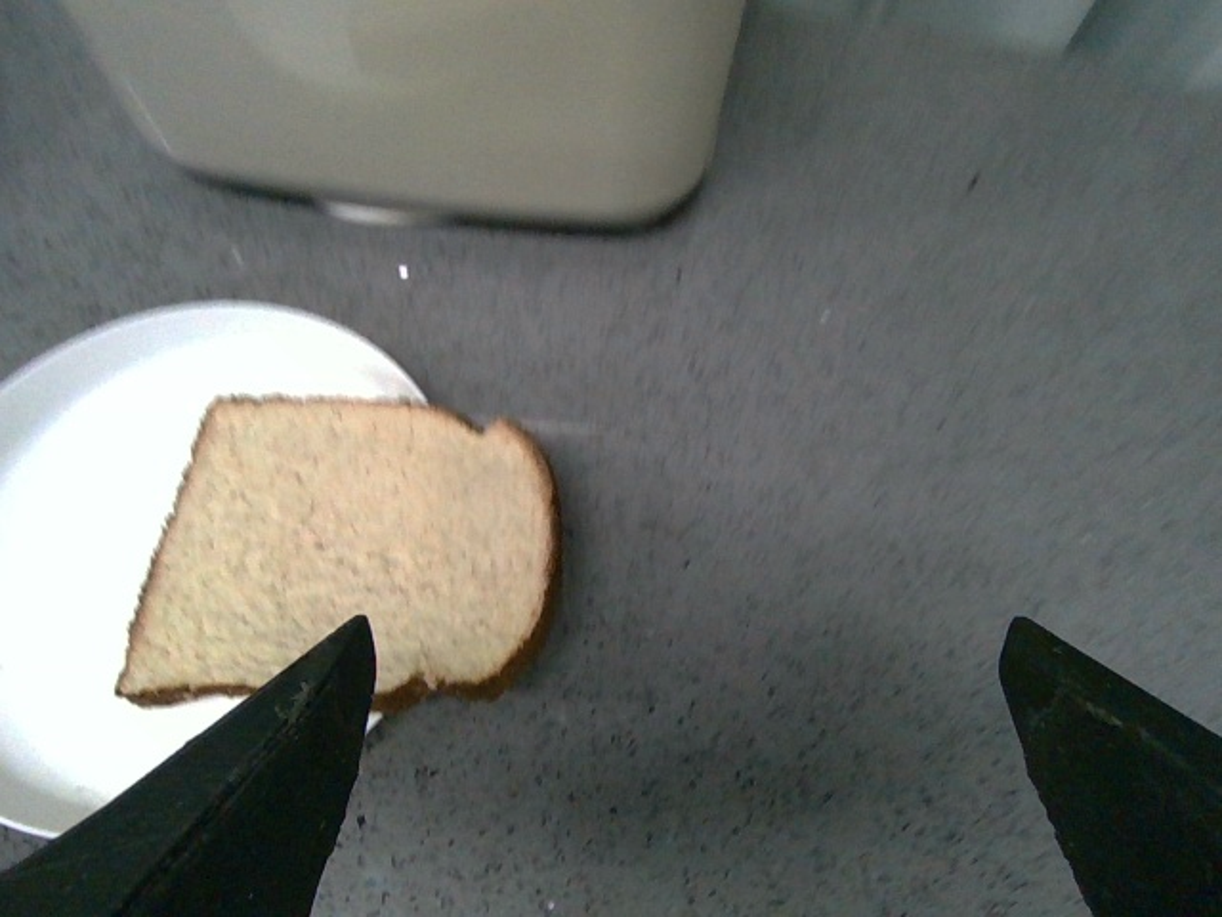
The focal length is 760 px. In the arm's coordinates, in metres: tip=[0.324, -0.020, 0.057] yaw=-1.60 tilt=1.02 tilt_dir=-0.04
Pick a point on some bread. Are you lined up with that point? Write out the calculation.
Bread: at (325, 511)
Where the gripper would land if it went straight down: (618, 779)
Error right in the picture ~ -0.098 m
Error up in the picture ~ 0.077 m
Picture right, in the arm's axes = (cos(yaw), sin(yaw)) = (cos(-1.60), sin(-1.60)) = (-0.029, -1.000)
Picture up, in the arm's axes = (-sin(yaw), cos(yaw)) = (1.000, -0.029)
Move = error right * picture right + error up * picture up = -0.098 * (-0.029, -1.000) + 0.077 * (1.000, -0.029) = (0.080, 0.096) m
New position = tip + move = (0.324, -0.020) + (0.080, 0.096) = (0.404, 0.076) m
Distance to move = sqrt(0.080**2 + 0.096**2) = 0.125 m
Lined up (within 0.02 m)? 0.125 >= 0.02, so no
